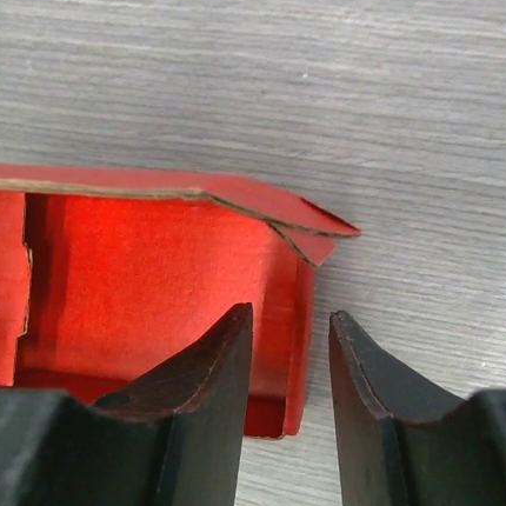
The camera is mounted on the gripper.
Q: How far ahead of the fingertips is the red paper box at pixel <100, 270>, measured along the gripper's pointing direction, in centimeters?
A: 3.8 cm.
Q: What side-to-side motion aligns the claw with the red paper box at pixel <100, 270>, in centimeters?
A: Left: 7.9 cm.
